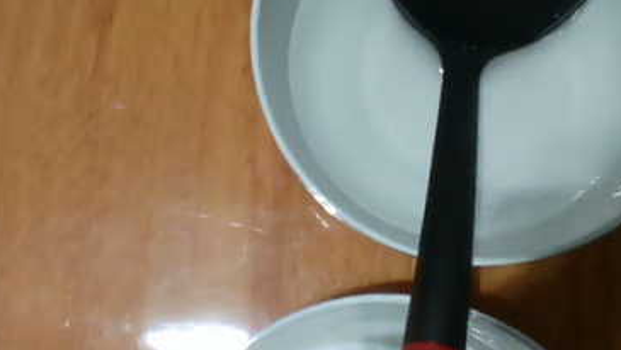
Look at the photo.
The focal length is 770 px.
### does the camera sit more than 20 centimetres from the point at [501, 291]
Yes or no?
Yes.

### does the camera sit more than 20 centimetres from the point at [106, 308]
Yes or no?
Yes.

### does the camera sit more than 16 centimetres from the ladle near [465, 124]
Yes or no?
Yes.

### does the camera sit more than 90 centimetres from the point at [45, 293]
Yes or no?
No.

